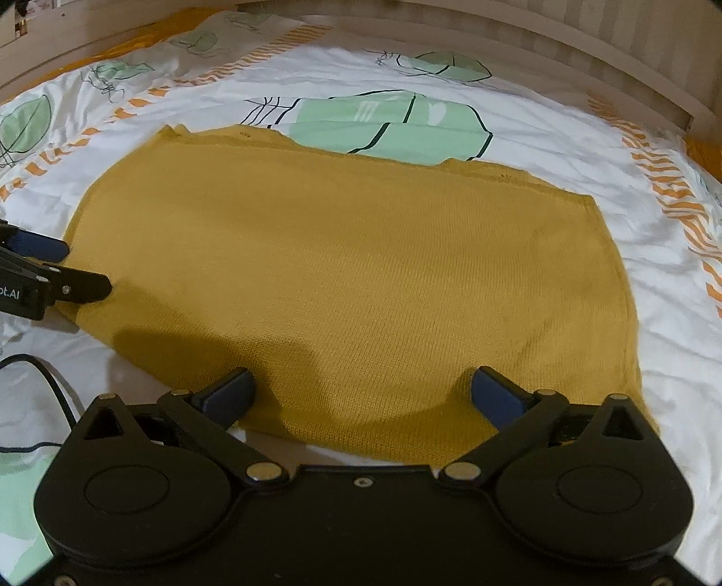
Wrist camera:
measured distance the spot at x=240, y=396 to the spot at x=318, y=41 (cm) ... 88
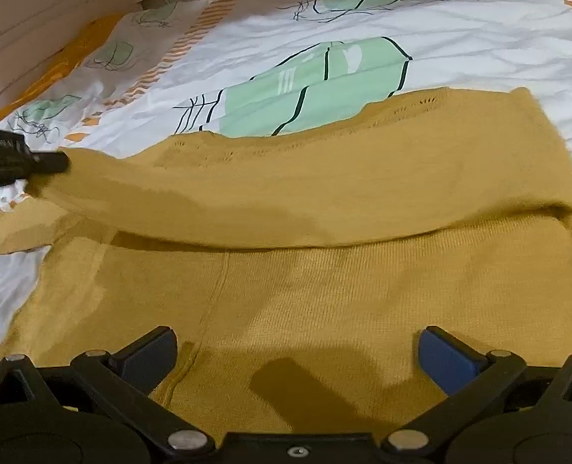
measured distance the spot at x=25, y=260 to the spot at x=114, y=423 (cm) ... 34
